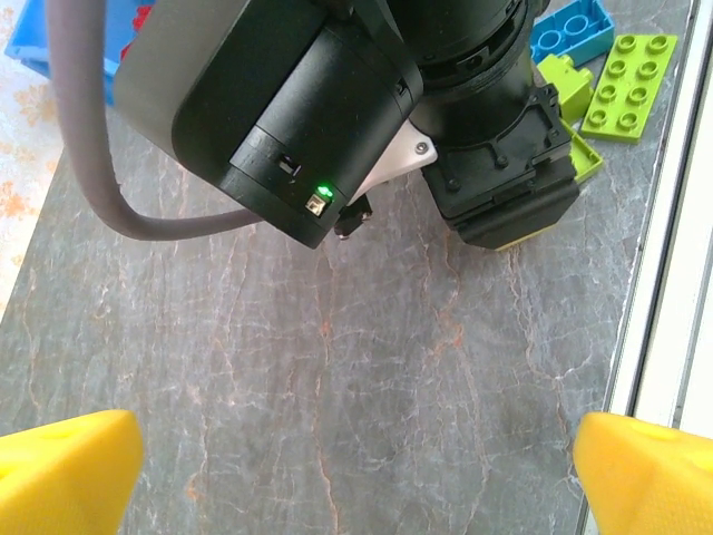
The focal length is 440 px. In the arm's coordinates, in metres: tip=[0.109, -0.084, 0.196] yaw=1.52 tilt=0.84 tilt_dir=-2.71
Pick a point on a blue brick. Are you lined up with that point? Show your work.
Blue brick: pixel (577, 30)
Going straight down, the gripper lands at: (511, 402)
Offset right in the picture ~ 0.066 m
Offset up in the picture ~ 0.226 m
Picture right, in the arm's axes = (cos(yaw), sin(yaw)) = (cos(1.52), sin(1.52)) = (0.051, 0.999)
Picture up, in the arm's axes = (-sin(yaw), cos(yaw)) = (-0.999, 0.051)
Move = offset right * picture right + offset up * picture up = 0.066 * (0.051, 0.999) + 0.226 * (-0.999, 0.051) = (-0.222, 0.077) m
New position = tip + move = (0.109, -0.084) + (-0.222, 0.077) = (-0.113, -0.007) m
Length of the move = sqrt((-0.222)**2 + 0.077**2) = 0.235 m
Lined up (within 0.02 m)? 0.235 >= 0.02, so no
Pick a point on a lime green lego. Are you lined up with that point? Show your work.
Lime green lego: pixel (640, 58)
Going straight down, the gripper lands at: (511, 402)
Offset right in the picture ~ 0.094 m
Offset up in the picture ~ 0.194 m
Picture right, in the arm's axes = (cos(yaw), sin(yaw)) = (cos(1.52), sin(1.52)) = (0.051, 0.999)
Picture up, in the arm's axes = (-sin(yaw), cos(yaw)) = (-0.999, 0.051)
Move = offset right * picture right + offset up * picture up = 0.094 * (0.051, 0.999) + 0.194 * (-0.999, 0.051) = (-0.189, 0.104) m
New position = tip + move = (0.109, -0.084) + (-0.189, 0.104) = (-0.080, 0.020) m
Length of the move = sqrt((-0.189)**2 + 0.104**2) = 0.216 m
Lined up (within 0.02 m)? 0.216 >= 0.02, so no
